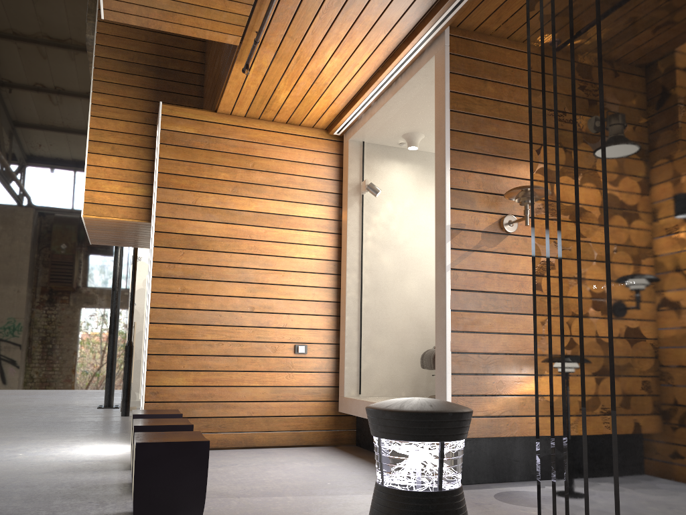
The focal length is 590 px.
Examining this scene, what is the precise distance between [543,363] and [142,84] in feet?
20.5

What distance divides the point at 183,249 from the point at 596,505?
4.62 m

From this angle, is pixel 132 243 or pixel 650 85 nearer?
pixel 650 85

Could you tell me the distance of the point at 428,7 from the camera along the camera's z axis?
151 inches

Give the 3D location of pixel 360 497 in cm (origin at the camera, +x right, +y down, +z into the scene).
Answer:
(10, 123, 346)

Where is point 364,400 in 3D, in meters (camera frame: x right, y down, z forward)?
(0.18, 0.95, 4.97)

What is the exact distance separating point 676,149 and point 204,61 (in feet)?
20.9

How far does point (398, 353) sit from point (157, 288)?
2294 millimetres

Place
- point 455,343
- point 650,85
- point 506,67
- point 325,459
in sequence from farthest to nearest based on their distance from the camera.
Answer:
point 325,459
point 506,67
point 455,343
point 650,85

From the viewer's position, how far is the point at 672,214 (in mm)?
1211

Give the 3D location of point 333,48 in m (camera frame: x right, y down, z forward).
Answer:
(-0.07, -1.75, 4.36)

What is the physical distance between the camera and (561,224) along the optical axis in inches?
50.4

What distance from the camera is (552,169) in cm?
134

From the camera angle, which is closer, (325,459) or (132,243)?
(325,459)

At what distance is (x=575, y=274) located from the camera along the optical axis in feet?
4.19

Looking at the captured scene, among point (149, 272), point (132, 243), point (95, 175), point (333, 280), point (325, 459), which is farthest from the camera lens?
point (132, 243)

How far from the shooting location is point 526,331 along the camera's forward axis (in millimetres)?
3969

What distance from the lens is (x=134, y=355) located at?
876 cm

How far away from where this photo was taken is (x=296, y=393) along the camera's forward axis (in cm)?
548

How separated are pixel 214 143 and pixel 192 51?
1892mm

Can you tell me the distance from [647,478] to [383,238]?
15.5 ft

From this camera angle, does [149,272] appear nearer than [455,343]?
No

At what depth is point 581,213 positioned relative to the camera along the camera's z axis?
1.23 meters
